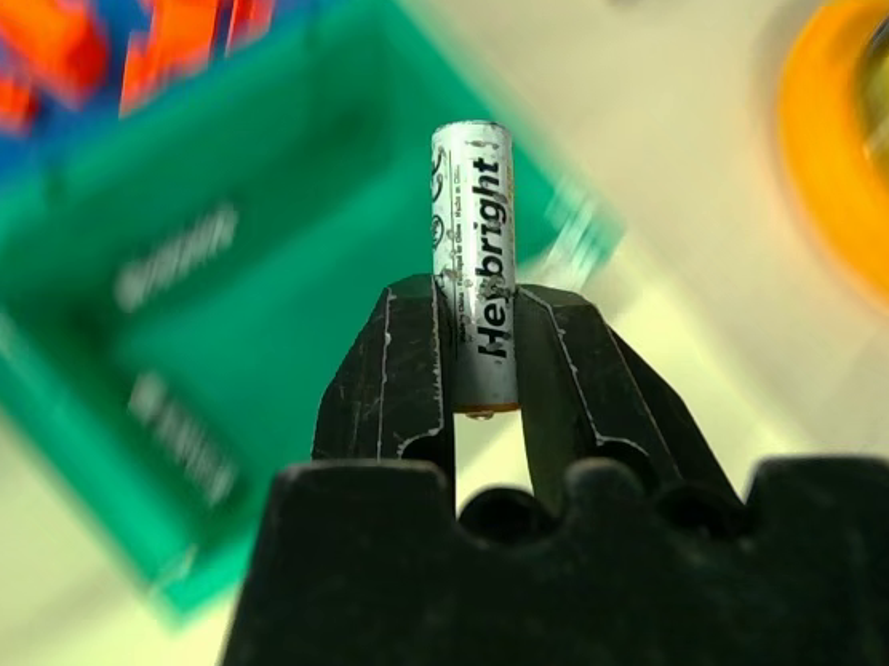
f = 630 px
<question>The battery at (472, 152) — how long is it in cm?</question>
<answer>5.3 cm</answer>
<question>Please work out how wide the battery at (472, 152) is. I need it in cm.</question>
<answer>1.5 cm</answer>
